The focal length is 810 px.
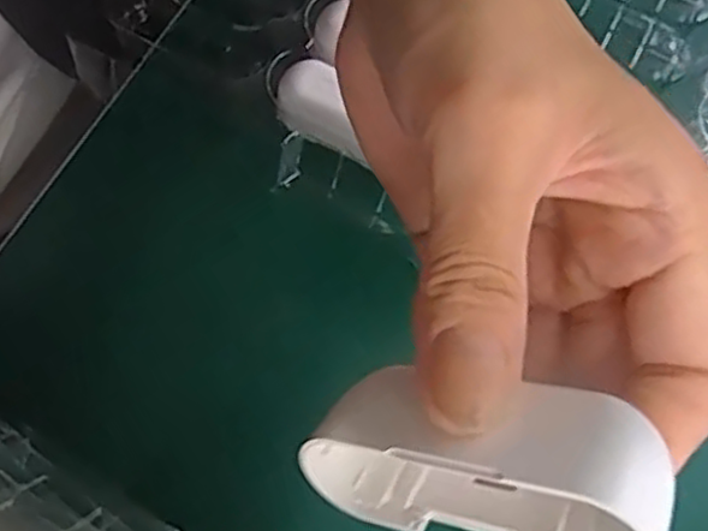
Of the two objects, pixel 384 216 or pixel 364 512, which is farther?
pixel 384 216

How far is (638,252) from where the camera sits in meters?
0.175

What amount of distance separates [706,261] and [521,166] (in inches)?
1.83

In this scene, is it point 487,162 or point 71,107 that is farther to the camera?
point 71,107

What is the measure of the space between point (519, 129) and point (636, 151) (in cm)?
3.3

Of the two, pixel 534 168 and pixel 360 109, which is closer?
pixel 534 168

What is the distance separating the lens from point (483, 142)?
0.495 feet

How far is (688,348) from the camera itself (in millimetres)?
173

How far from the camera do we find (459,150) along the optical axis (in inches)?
6.07

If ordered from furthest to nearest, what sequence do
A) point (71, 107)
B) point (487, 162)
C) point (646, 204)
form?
point (71, 107) > point (646, 204) > point (487, 162)

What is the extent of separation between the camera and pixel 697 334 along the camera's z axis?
0.563 feet

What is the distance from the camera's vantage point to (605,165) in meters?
0.171

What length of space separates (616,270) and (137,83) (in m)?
0.216

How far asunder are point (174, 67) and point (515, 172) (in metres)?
0.206

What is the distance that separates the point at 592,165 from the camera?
17.1cm

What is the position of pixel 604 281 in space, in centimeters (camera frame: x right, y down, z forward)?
(5.4, 0.3, 18.4)

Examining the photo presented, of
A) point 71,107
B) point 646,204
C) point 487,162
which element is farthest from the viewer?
point 71,107

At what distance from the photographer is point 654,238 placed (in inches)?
6.80

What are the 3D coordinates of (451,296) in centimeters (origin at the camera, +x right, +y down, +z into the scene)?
(1.8, 0.6, 15.6)

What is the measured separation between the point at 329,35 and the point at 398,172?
125 millimetres

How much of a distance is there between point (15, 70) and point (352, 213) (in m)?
0.180

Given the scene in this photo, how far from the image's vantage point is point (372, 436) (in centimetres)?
15.3

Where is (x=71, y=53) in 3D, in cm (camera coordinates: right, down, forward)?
(-11.3, -8.5, 31.0)
